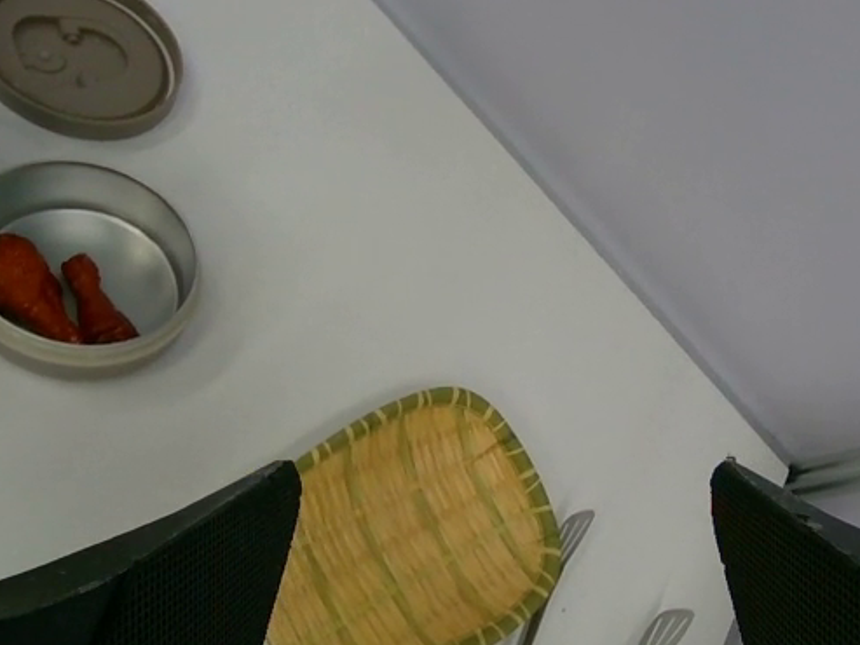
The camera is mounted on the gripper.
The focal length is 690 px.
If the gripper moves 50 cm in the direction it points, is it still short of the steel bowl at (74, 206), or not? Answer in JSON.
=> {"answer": false}
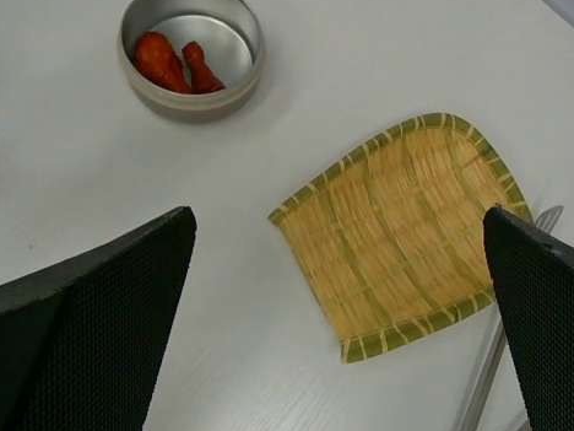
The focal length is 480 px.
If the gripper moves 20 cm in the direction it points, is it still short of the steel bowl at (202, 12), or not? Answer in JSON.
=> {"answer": true}
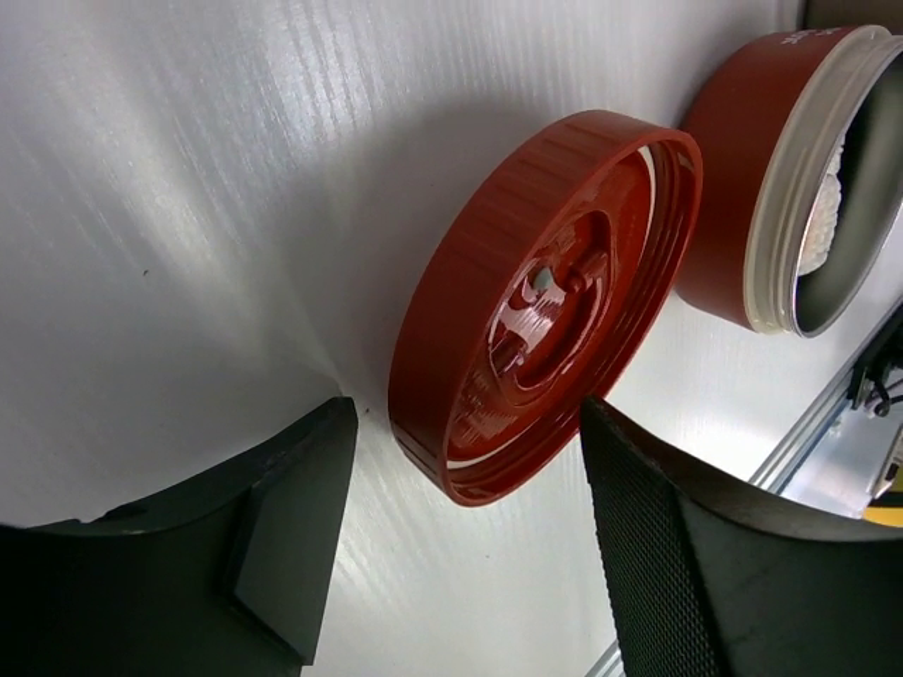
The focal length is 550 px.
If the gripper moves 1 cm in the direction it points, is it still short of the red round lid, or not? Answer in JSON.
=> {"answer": true}
